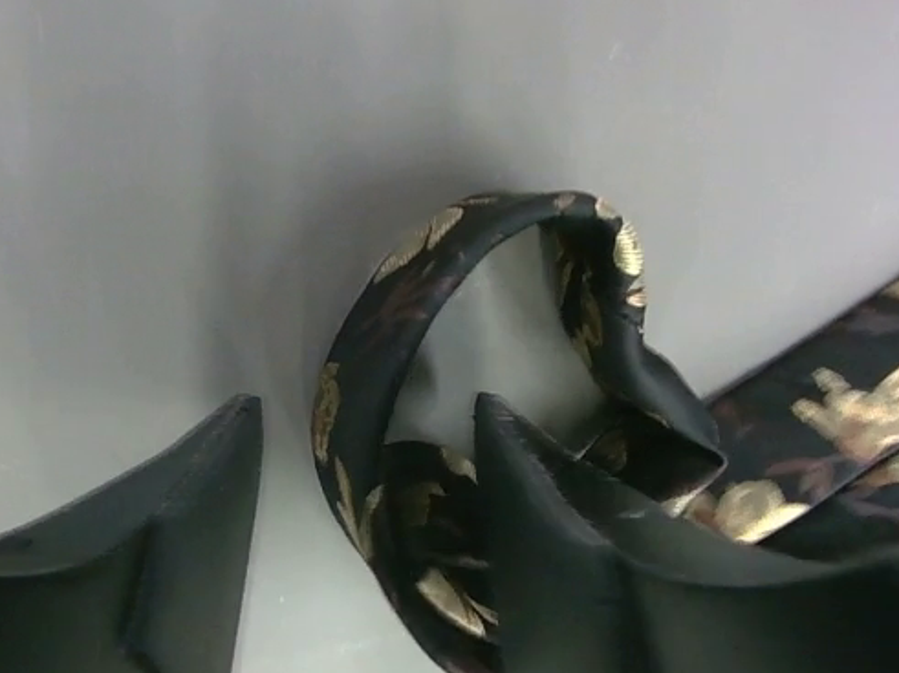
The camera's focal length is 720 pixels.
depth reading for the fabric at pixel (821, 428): 169 mm
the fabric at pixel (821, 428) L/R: right
